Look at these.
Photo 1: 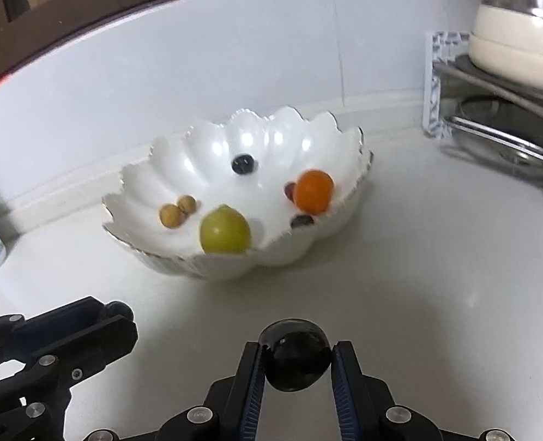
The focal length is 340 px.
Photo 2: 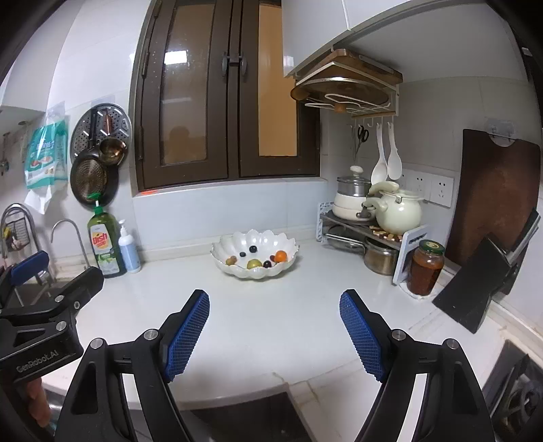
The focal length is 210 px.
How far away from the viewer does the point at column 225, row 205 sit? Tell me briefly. It's 75.4 cm away.
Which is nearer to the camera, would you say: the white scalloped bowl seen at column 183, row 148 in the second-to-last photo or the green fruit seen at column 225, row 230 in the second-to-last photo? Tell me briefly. The green fruit is in front.
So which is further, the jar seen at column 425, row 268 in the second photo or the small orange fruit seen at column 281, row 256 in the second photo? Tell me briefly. The small orange fruit is more distant.
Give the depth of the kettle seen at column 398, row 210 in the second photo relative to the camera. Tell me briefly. 53.8 cm, roughly.
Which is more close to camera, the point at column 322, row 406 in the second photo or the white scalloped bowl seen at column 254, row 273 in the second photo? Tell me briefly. Looks like the point at column 322, row 406 in the second photo.
